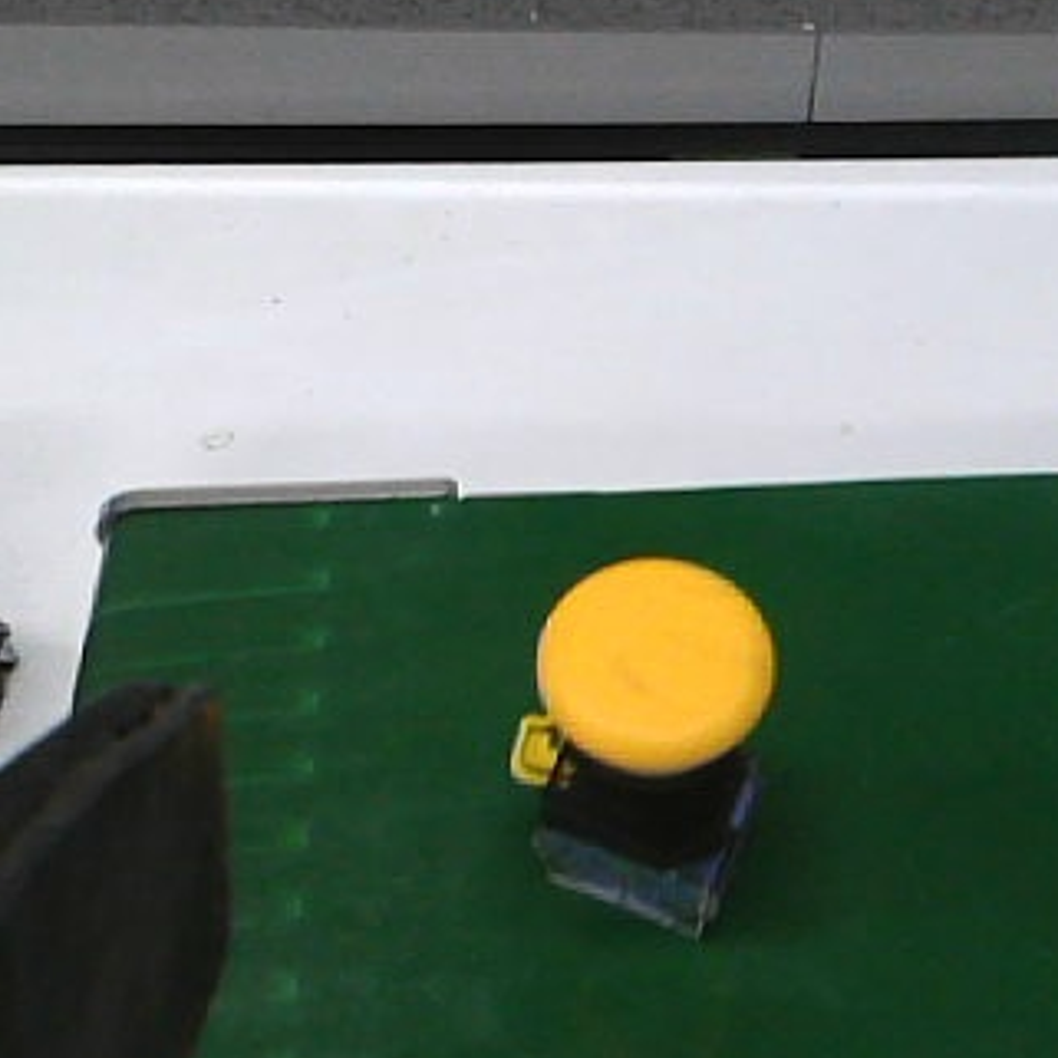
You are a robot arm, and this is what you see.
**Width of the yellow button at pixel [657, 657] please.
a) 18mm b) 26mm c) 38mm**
c

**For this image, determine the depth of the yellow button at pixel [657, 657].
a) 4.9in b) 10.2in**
b

